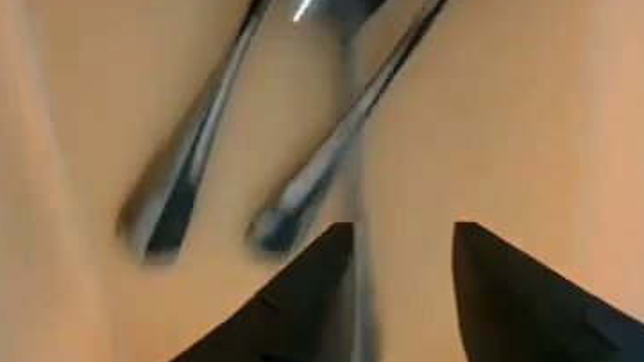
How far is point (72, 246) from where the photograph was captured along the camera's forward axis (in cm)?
19.3

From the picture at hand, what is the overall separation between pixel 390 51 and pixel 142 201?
9.0 centimetres

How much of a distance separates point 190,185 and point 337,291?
11.4 cm

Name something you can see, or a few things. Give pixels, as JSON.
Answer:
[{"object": "thin spoon handle", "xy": [362, 305]}]

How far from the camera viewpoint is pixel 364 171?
18.0 centimetres

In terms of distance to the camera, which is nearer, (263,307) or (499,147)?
(263,307)

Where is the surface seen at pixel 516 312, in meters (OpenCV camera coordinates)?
(0.026, 0.017, 0.076)

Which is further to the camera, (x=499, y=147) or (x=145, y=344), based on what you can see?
(x=145, y=344)

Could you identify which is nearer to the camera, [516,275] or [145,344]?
[516,275]

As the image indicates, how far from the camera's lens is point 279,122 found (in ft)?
0.580

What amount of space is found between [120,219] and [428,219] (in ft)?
0.321

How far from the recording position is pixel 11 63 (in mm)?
172

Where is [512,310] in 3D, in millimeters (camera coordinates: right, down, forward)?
(25, 17, 76)

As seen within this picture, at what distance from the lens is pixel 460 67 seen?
167 millimetres

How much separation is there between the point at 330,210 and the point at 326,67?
0.045 metres

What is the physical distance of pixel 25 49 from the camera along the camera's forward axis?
0.171 m

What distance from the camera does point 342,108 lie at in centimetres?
17.4

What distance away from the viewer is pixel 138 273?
0.198 m
